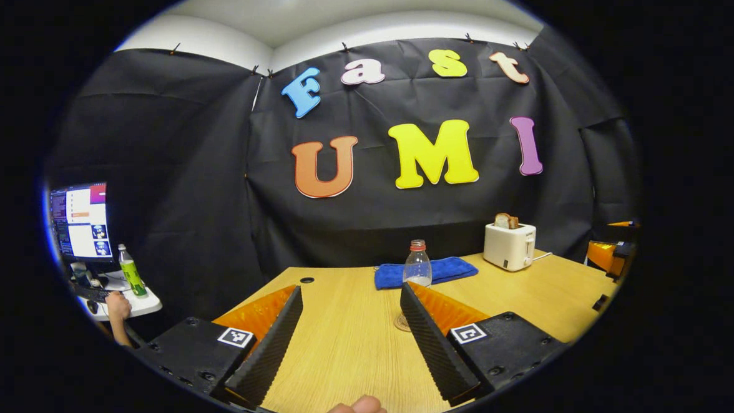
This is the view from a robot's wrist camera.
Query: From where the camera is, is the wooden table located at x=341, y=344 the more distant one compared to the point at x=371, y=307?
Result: No.
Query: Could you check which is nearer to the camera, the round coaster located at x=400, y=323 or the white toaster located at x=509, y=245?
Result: round coaster
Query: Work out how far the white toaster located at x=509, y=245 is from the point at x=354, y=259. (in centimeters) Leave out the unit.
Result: 58.9
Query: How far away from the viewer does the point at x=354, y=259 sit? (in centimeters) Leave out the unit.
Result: 78.5
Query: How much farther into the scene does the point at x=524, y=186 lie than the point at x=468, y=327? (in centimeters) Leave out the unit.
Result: 58.5
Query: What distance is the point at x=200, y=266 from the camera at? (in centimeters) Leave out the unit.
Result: 54.7
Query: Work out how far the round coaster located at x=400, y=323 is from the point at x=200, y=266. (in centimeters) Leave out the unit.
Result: 75.0
